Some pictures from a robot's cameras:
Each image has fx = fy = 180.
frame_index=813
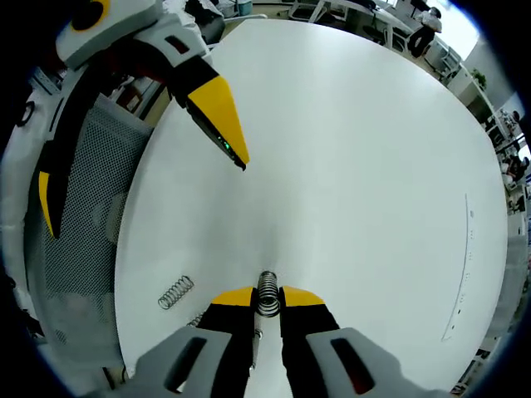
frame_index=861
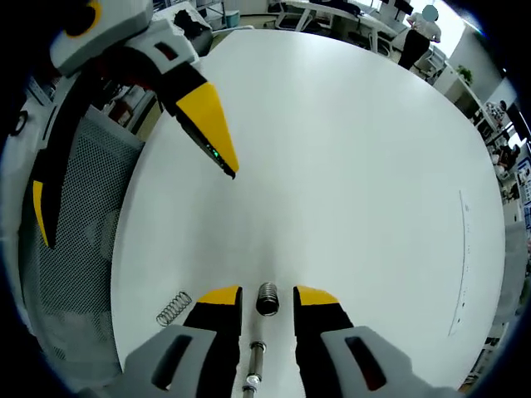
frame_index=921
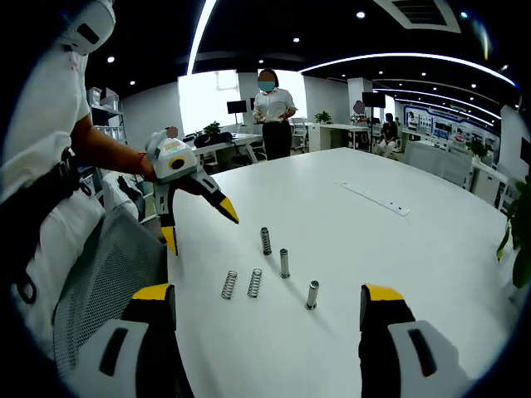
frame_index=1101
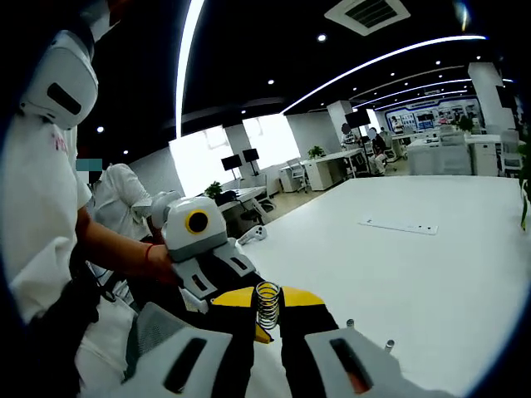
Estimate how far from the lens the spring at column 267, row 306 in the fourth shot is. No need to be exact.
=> roughly 10 cm
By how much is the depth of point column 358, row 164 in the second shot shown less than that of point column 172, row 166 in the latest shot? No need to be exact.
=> 394 cm
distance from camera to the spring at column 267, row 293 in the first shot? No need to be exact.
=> roughly 11 cm
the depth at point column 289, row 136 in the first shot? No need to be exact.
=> roughly 20 cm
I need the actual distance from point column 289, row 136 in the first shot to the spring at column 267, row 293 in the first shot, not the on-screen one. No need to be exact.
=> roughly 17 cm
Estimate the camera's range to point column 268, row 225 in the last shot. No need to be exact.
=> roughly 88 cm
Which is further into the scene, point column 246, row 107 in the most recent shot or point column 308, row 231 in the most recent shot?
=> point column 246, row 107 in the most recent shot
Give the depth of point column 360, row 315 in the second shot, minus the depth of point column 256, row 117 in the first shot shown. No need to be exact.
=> -7 cm
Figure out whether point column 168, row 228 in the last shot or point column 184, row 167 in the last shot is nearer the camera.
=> point column 168, row 228 in the last shot
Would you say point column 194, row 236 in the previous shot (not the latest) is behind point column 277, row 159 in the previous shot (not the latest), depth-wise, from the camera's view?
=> no
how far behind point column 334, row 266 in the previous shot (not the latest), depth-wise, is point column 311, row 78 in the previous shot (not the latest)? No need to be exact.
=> roughly 446 cm
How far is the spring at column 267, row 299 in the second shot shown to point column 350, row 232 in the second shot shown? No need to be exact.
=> roughly 12 cm
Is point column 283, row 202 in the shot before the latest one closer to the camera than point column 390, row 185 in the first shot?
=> no
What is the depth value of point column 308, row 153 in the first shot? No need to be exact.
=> roughly 19 cm
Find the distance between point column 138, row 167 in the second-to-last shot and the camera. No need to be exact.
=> roughly 31 cm
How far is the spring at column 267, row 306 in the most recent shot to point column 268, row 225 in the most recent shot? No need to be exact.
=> roughly 78 cm
